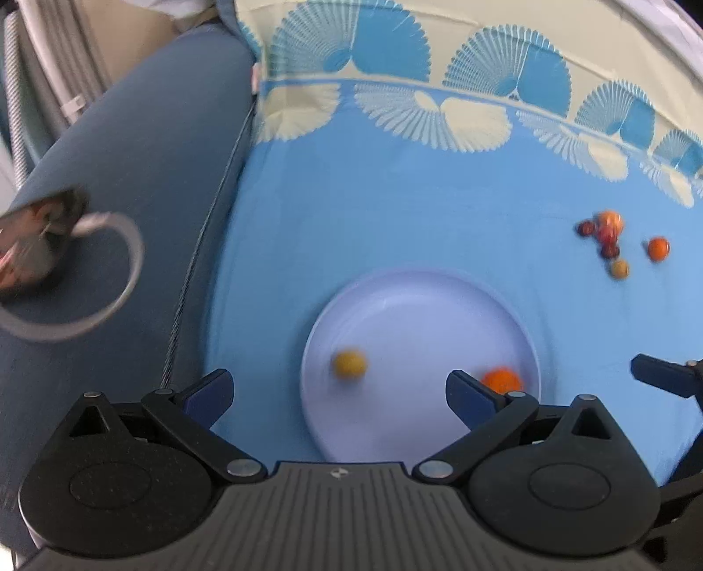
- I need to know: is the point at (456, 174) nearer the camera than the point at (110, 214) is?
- no
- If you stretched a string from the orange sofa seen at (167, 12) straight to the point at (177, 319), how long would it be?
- I can't see the orange sofa here.
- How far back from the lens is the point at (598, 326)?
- Close to 281 millimeters.
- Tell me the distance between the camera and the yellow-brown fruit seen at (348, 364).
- Maybe 248 millimeters.
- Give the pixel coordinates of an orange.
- (501, 381)
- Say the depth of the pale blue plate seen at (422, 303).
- Maybe 288 millimeters.
